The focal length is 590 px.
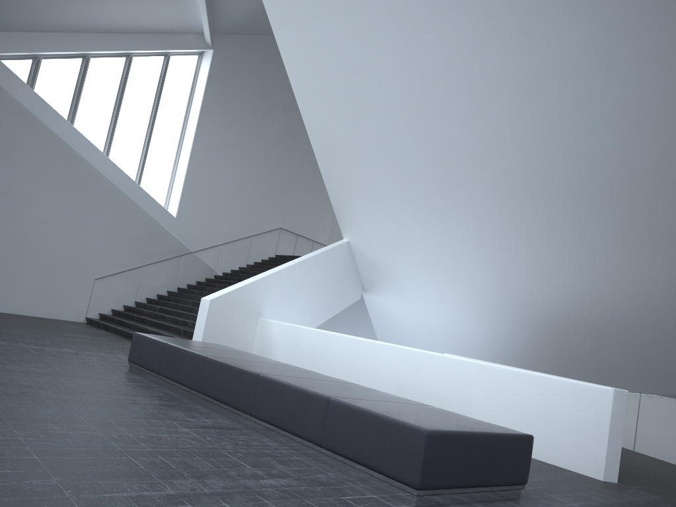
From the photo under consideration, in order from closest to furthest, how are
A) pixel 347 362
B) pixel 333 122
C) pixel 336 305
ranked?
pixel 347 362 → pixel 333 122 → pixel 336 305

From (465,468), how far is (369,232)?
11.1 m

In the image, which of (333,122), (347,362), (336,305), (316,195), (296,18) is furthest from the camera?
(316,195)

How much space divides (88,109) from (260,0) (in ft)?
21.6

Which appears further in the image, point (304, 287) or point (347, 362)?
point (304, 287)

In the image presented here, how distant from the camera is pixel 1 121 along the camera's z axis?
1439 cm

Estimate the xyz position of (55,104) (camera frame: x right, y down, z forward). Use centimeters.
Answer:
(-777, -409, 1607)

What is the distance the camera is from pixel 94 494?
11.0ft

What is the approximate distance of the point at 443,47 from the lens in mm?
9140

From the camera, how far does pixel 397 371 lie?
9.69m

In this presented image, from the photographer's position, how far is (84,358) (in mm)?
9100

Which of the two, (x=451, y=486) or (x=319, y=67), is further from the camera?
(x=319, y=67)

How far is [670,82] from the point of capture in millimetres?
6721

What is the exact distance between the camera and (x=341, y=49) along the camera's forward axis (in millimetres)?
11256

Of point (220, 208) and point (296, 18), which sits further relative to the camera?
point (220, 208)

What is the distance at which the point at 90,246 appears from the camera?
54.6 feet

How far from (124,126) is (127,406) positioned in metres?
13.8

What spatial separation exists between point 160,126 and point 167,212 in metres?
2.82

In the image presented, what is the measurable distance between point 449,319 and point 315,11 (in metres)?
8.11

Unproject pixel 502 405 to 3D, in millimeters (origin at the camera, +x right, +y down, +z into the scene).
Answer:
(2279, 2096, 8100)

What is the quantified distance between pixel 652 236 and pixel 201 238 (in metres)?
14.8

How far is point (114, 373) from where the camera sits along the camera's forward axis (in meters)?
8.04

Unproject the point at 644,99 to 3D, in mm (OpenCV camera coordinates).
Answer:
(3714, -1867, 7090)
